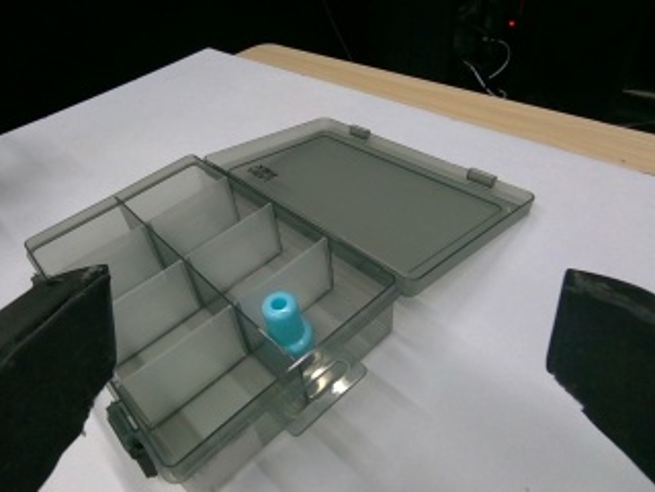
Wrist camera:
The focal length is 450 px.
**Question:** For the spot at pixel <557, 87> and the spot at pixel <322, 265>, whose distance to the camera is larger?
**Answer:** The spot at pixel <557, 87>

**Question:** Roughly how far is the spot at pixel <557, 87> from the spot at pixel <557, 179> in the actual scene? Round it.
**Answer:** Approximately 47in

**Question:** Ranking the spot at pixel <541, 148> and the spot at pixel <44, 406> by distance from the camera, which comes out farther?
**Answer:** The spot at pixel <541, 148>

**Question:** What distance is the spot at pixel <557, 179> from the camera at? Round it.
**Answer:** Approximately 13in

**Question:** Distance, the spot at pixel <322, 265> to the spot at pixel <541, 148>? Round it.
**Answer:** Approximately 9in

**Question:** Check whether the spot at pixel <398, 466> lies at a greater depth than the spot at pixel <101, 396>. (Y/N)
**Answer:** N

